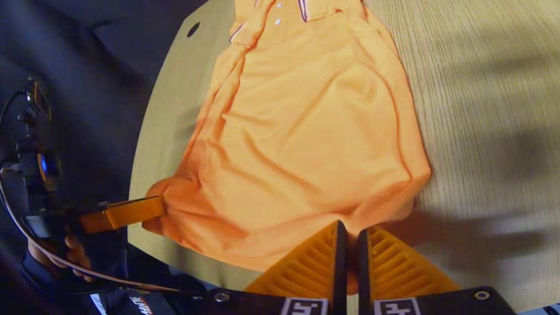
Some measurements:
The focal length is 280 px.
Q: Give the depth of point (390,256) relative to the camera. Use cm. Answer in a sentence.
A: Point (390,256) appears at a camera distance of 11.0 cm.
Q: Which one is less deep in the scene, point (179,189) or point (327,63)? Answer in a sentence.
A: Of the two, point (179,189) and point (327,63), the one nearest the camera is point (327,63).
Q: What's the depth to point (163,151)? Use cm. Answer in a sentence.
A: The estimated depth of point (163,151) from the camera is 44.4 cm.
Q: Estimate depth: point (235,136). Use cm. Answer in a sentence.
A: Point (235,136) lies at roughly 29.0 cm from the camera.
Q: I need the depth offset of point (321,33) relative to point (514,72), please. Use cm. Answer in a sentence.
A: The distance from the camera to point (321,33) exceeds that to point (514,72) by 13.5 cm.
